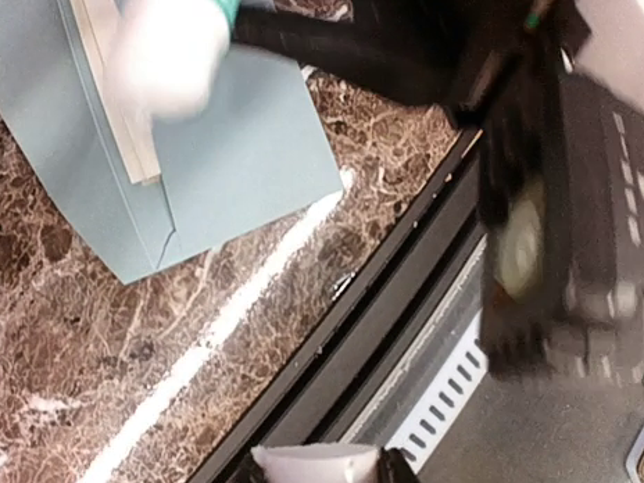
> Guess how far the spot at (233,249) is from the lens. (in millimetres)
237 millimetres
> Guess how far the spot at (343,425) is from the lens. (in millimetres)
264 millimetres
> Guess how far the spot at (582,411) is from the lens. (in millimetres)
371 millimetres
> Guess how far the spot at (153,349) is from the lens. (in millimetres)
219 millimetres
